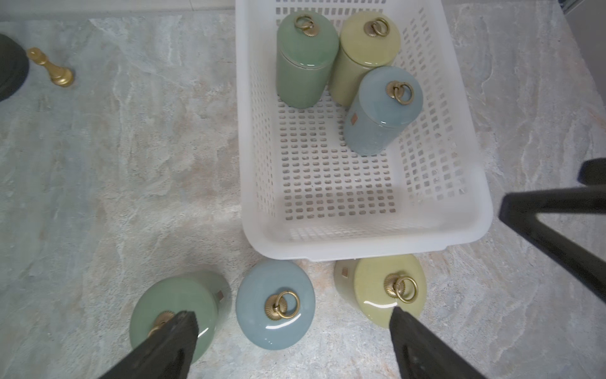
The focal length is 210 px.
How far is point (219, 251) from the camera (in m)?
0.29
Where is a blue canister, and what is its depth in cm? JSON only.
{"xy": [381, 115], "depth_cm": 25.3}
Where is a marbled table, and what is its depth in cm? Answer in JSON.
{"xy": [131, 163], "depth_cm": 30.4}
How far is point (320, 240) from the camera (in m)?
0.22
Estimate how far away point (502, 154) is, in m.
0.35
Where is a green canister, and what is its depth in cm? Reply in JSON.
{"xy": [305, 65], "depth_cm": 26.0}
